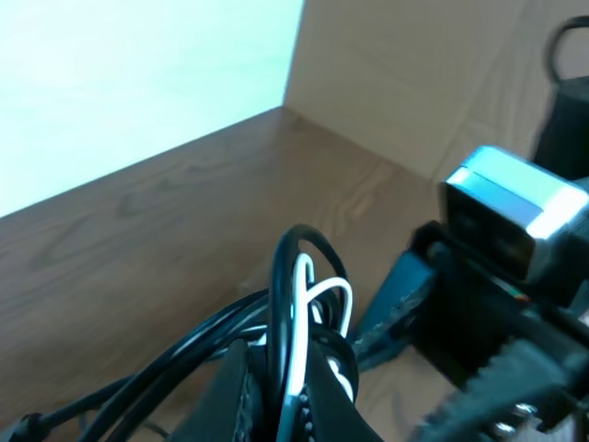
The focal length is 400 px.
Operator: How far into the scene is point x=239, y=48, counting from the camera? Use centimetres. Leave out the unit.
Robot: 77.1
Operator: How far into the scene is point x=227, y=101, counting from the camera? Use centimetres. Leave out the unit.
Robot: 82.1
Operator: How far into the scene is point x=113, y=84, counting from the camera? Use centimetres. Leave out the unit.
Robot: 56.3
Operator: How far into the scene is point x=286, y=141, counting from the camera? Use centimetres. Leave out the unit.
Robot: 87.9
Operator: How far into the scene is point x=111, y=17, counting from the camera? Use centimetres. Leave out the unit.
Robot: 51.0
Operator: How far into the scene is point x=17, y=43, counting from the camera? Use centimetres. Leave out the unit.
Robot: 42.8
